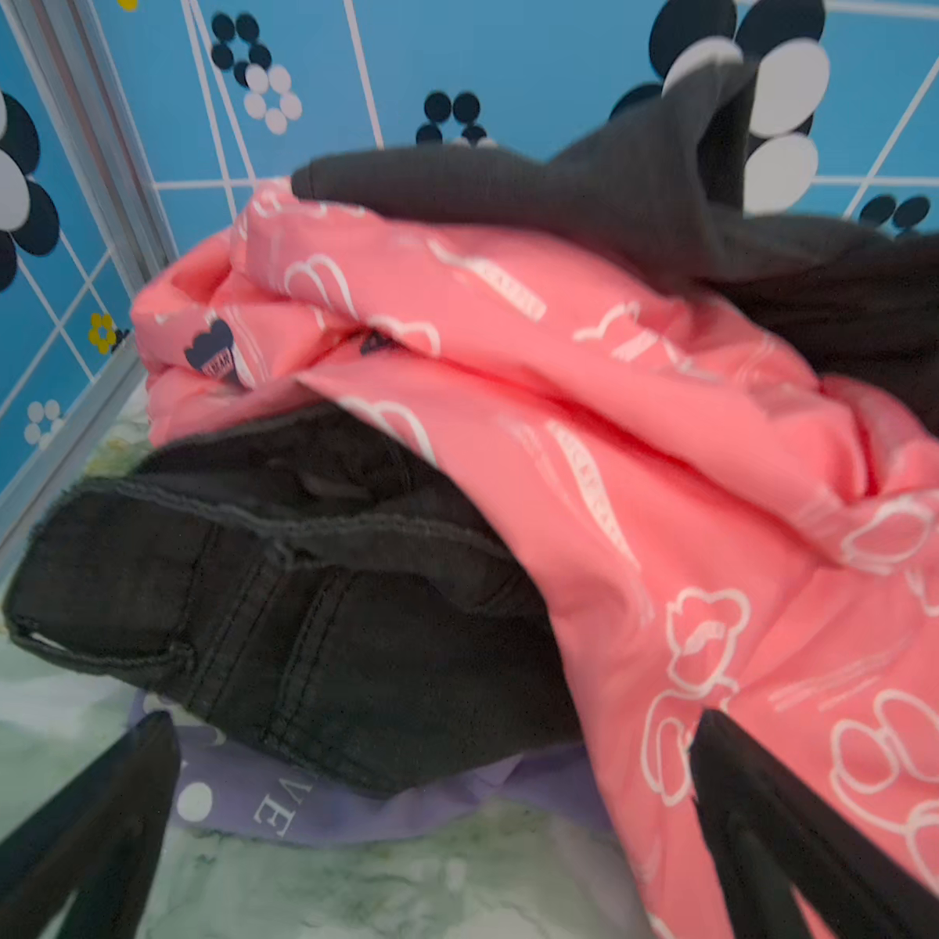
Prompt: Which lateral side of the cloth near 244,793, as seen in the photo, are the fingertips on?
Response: right

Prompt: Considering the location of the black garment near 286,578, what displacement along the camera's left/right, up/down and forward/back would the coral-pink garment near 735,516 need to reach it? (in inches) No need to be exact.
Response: left: 5 / down: 1 / forward: 2

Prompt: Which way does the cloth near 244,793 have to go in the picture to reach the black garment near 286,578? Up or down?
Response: up

